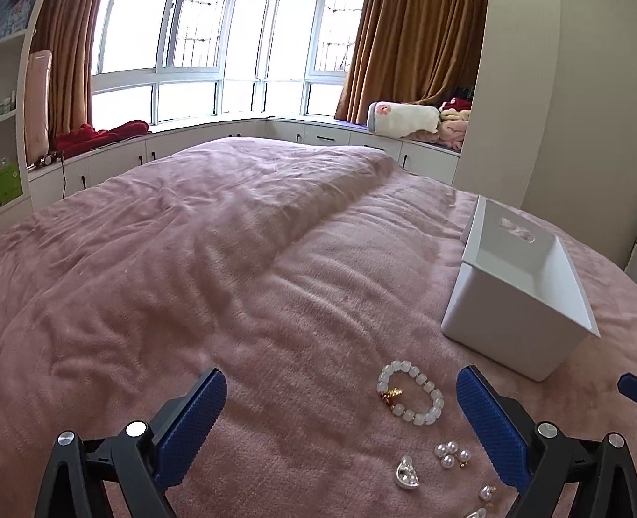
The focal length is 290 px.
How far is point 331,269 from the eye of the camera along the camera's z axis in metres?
0.35

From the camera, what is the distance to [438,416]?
0.21 meters

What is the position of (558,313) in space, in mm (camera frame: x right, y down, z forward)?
(233, 47, 203)

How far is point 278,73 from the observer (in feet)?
8.03

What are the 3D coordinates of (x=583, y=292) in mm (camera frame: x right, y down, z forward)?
(332, 31, 243)

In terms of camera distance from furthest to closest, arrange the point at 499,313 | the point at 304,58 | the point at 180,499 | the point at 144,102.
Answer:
the point at 304,58
the point at 144,102
the point at 499,313
the point at 180,499

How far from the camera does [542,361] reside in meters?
0.23

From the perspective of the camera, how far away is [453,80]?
1597mm

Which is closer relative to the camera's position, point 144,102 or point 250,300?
point 250,300

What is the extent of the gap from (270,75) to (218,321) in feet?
9.82

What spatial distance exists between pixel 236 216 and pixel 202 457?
1.038 feet

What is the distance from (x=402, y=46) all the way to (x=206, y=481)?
2.52 m

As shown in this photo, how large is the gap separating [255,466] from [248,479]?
12 millimetres

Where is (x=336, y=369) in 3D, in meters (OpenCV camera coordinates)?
(0.015, 0.096, 0.236)

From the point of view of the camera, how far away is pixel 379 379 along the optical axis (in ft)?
0.78

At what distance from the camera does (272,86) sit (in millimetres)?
2542

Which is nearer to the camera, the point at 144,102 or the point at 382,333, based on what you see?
the point at 382,333

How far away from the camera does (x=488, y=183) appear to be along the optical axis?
1216 mm

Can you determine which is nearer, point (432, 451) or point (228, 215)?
point (432, 451)

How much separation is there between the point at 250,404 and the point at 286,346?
6.4 centimetres

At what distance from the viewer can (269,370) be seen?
8.78 inches

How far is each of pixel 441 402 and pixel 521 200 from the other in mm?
1366

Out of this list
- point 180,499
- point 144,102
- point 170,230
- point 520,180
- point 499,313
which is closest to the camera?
point 180,499
